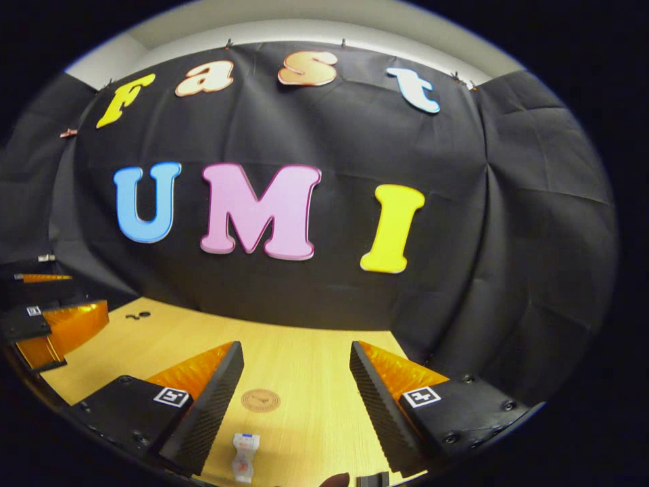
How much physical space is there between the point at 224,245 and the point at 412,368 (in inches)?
27.15

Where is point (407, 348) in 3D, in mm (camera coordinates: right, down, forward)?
(393, 515, 818)

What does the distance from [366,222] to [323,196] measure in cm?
16.5

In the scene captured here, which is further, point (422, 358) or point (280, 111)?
point (422, 358)

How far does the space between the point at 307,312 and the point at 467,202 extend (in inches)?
30.12

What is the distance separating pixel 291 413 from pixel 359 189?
0.711 metres

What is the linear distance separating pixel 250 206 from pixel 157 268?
1.649ft

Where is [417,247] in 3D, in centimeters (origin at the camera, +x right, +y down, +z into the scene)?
(32.8, 1.3, 71.4)

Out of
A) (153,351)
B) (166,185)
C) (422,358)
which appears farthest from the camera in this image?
(422,358)

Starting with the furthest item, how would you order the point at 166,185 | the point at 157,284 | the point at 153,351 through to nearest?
the point at 157,284
the point at 166,185
the point at 153,351

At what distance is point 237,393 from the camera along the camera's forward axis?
365mm

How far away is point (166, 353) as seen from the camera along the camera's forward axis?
44.2 centimetres

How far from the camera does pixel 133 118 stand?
0.461m

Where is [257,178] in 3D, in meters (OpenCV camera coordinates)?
(-0.199, -0.231, 0.620)

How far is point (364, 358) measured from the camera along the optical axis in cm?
11.9

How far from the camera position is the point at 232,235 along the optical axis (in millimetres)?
664

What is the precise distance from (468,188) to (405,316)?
608mm

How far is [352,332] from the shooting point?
750 mm

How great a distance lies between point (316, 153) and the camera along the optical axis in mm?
623

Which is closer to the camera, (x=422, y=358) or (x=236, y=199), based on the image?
(x=236, y=199)

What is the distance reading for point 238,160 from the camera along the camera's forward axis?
1.962 ft

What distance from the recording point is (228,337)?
62.5cm

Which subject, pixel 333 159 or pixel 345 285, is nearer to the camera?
pixel 333 159
